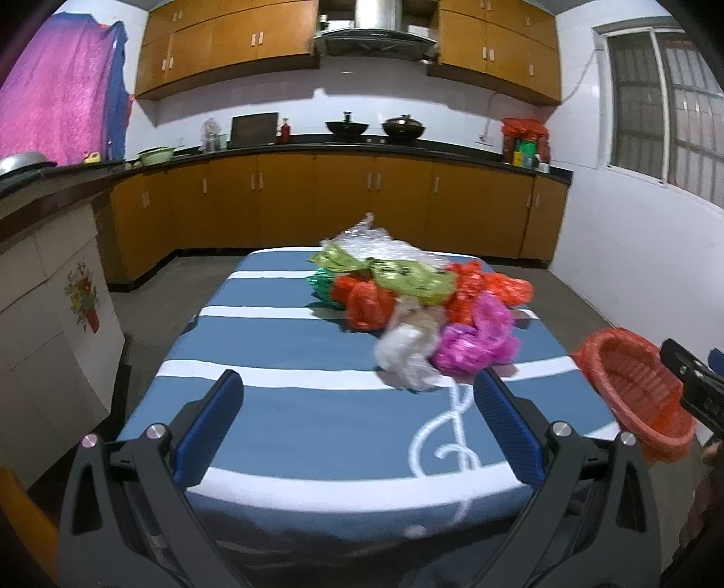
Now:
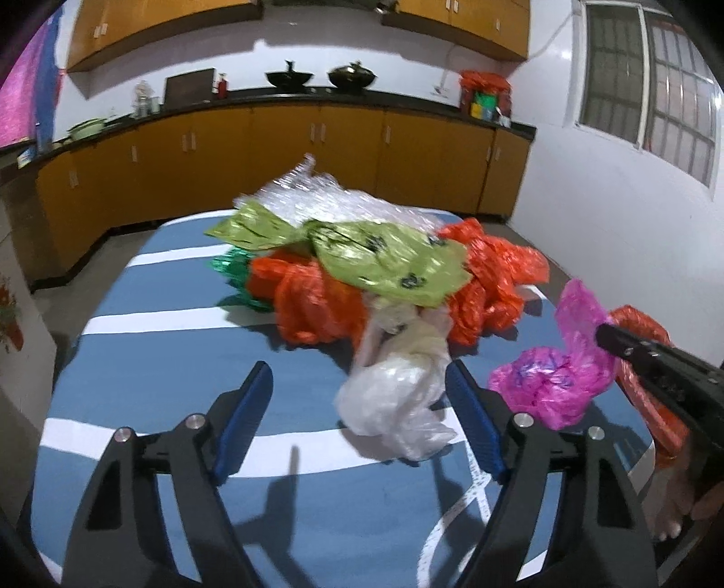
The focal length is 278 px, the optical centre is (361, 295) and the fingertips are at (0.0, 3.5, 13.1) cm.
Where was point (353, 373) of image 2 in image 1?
[386, 333]
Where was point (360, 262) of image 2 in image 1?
[396, 280]
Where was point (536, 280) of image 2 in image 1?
[521, 301]
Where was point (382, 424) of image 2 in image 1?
[397, 358]
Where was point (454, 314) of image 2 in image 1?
[451, 315]
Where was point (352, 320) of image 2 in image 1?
[390, 312]
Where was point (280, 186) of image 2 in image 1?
[349, 234]
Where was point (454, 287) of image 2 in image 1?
[443, 293]
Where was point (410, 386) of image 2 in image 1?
[410, 338]
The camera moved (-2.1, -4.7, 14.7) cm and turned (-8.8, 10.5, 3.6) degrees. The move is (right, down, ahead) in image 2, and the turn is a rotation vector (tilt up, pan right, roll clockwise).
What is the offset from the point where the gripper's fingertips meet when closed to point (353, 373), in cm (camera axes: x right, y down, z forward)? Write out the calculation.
In image 1: (386, 333)
Lens distortion: small
Corrected for the turn = (386, 333) rotated by (8.8, -10.5, -3.6) degrees = (336, 290)
Shift in y = 290 - 373 = -83 px
Pixels from centre = 290 - 295 = -5 px
Depth = (focal length · move down - pixels from centre · move ahead) / shift = (278 · (-4.7) - (-5) · 14.7) / (-83) = (-1306.6 - (-73.5)) / (-83) = -1233.1 / (-83) = 14.9 cm
Right of the camera = (x - centre x) · depth / focal length = (353 - 361) · 14.9 / 278 = -0.4 cm
Down from the camera = (y - centre y) · depth / focal length = (373 - 295) · 14.9 / 278 = 4.2 cm
From the fingertips = (right, down, depth) - fingertips = (-0.4, 4.2, 14.9) - (0.0, 3.5, 13.1) = (-0.4, 0.7, 1.8) cm
Is that point where the fingertips would close? no
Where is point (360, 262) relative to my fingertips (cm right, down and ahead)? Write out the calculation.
In image 1: (396, 280)
Lens distortion: small
Corrected for the turn = (396, 280) rotated by (8.8, -10.5, -3.6) degrees = (343, 236)
Shift in y = 236 - 262 = -26 px
Pixels from centre = 236 - 295 = -59 px
Depth = (focal length · move down - pixels from centre · move ahead) / shift = (278 · (-4.7) - (-59) · 14.7) / (-26) = (-1306.6 - (-867.3)) / (-26) = -439.3 / (-26) = 16.9 cm
Right of the camera = (x - centre x) · depth / focal length = (360 - 361) · 16.9 / 278 = -0.1 cm
Down from the camera = (y - centre y) · depth / focal length = (262 - 295) · 16.9 / 278 = -2.0 cm
From the fingertips = (right, down, depth) - fingertips = (-0.1, -2.0, 16.9) - (0.0, 3.5, 13.1) = (-0.1, -5.5, 3.8) cm
Is that point where the fingertips would close? no
